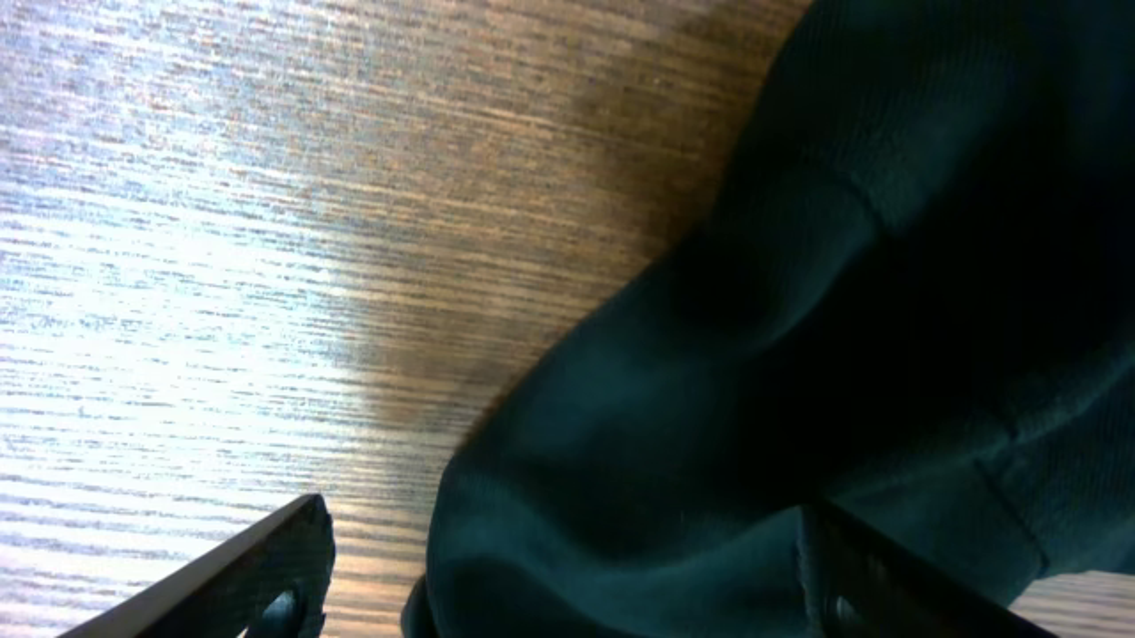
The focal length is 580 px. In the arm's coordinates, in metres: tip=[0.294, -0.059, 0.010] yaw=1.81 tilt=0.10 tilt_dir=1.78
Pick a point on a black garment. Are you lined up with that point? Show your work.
Black garment: at (864, 355)
Going straight down, the gripper lands at: (558, 475)
Gap right in the picture ≈ 0.052 m
Gap up in the picture ≈ 0.023 m
Picture right, in the arm's axes = (cos(yaw), sin(yaw)) = (cos(1.81), sin(1.81)) = (-0.237, 0.972)
Picture up, in the arm's axes = (-sin(yaw), cos(yaw)) = (-0.972, -0.237)
Move = gap right × picture right + gap up × picture up = 0.052 × (-0.237, 0.972) + 0.023 × (-0.972, -0.237) = (-0.035, 0.045) m
Target = tip + move = (0.294, -0.059) + (-0.035, 0.045) = (0.259, -0.014) m
Length of the move = √((-0.035)² + 0.045²) = 0.057 m
Lined up (within 0.02 m)? 0.057 ≥ 0.02, so no
